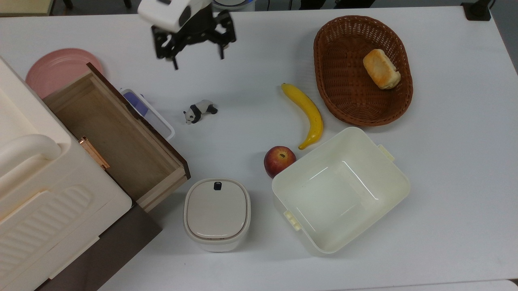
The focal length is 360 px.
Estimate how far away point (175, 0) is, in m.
0.505
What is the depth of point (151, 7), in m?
0.506
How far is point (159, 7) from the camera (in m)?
0.505
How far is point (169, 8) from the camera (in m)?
0.504
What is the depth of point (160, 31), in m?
0.611
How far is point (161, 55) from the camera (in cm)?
64.8
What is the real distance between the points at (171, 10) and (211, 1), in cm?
9.1
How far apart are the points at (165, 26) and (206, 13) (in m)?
0.086
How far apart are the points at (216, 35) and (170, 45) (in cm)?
8.7
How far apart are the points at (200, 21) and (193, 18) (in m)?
0.013
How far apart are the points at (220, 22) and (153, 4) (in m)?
0.153
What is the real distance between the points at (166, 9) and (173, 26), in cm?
2.5
